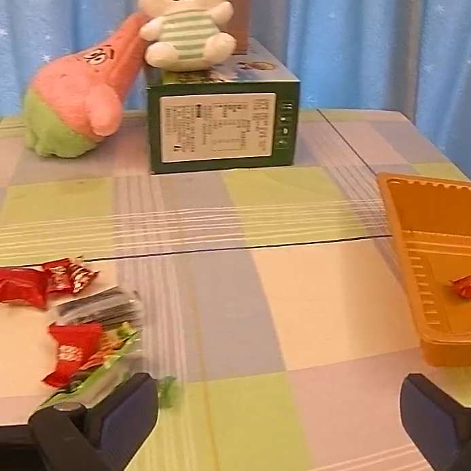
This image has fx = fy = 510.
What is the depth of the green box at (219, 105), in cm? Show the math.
True size ~ 20.3 cm
Edge pixels: (147, 110), (298, 100)
Size in pixels = sqrt((298 - 147)**2 + (110 - 100)**2) = 151 px
Depth = focal length * true size / size in pixels = 510 * 20.3 / 151 = 68.6 cm
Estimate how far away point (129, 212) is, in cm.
59.6
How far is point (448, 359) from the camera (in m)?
0.437
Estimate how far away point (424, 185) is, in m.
0.595
